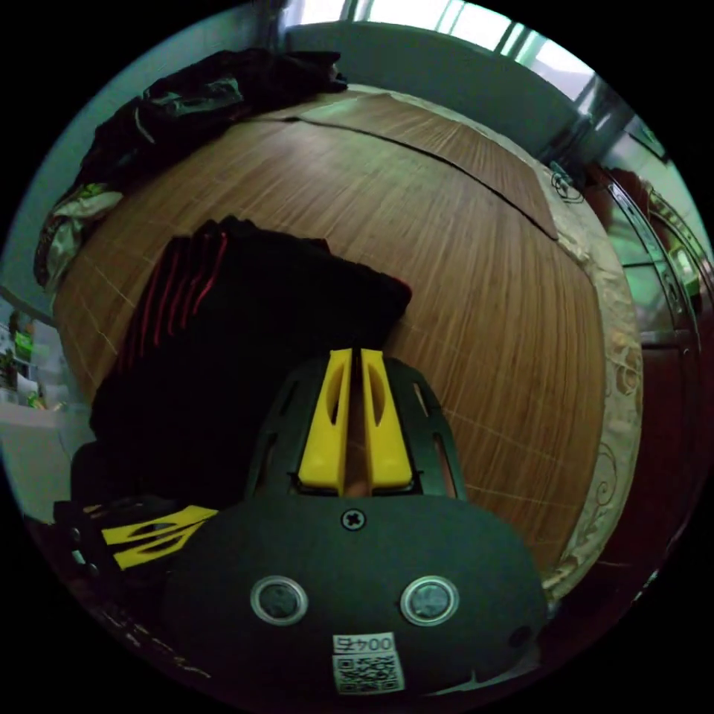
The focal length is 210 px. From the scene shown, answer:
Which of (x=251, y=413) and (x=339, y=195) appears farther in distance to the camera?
(x=339, y=195)

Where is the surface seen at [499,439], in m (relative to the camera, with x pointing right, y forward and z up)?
(0.151, 0.182, -0.080)

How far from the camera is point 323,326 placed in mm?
164

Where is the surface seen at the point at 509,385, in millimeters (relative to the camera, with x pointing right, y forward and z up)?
(171, 196, -25)

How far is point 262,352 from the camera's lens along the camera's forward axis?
0.502ft

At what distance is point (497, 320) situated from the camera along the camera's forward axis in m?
0.211

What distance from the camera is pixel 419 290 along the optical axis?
203 millimetres

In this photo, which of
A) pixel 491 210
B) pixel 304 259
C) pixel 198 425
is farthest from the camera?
pixel 491 210

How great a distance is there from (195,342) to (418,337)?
0.203 meters

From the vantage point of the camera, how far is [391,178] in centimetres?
24.2

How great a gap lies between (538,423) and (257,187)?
1.628ft

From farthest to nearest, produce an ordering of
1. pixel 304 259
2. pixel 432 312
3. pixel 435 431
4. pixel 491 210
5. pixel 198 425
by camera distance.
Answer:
pixel 491 210 > pixel 432 312 > pixel 304 259 > pixel 198 425 > pixel 435 431

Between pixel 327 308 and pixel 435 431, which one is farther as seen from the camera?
pixel 327 308

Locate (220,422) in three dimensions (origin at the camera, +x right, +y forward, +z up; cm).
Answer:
(-10.6, 13.5, -4.5)

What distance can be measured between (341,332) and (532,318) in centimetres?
26.3

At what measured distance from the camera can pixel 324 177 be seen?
228mm

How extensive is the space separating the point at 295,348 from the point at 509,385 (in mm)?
225

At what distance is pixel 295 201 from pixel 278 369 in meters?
0.223

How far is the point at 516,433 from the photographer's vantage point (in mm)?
186

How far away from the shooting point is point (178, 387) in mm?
135

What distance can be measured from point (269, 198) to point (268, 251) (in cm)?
12.6

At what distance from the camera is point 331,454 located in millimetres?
66
